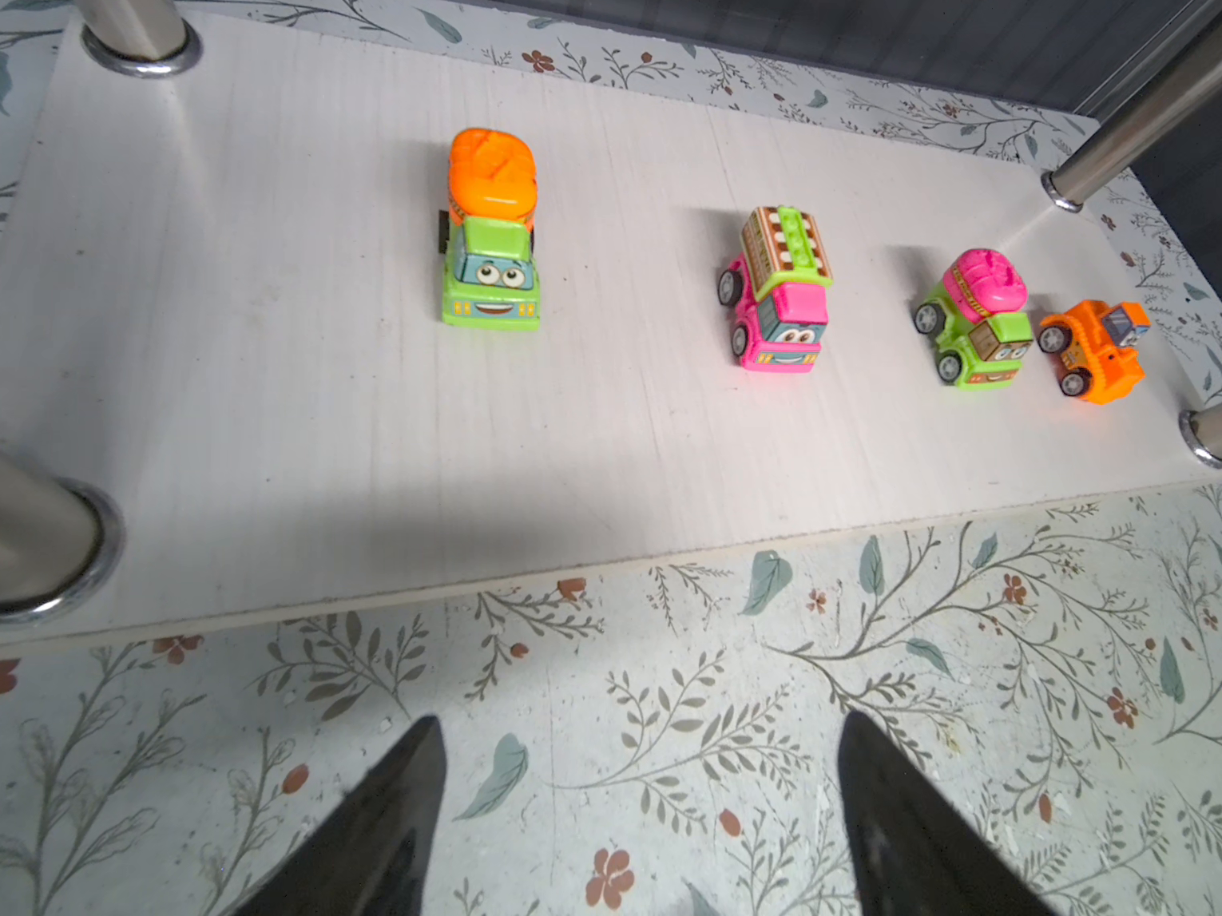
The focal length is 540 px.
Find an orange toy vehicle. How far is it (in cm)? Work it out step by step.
Position in the image: (1090, 335)
Edge pixels: (1089, 400), (1095, 300)
Size in pixels = √((1095 − 1089)² + (400 − 300)²) = 100 px
Physical size ≈ 4.5 cm
Distance = focal length × physical size ÷ size in pixels = 540 × 4.5 ÷ 100 = 24.3 cm
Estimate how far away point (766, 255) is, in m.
0.19
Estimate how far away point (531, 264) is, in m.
0.16
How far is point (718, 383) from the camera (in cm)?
19.6
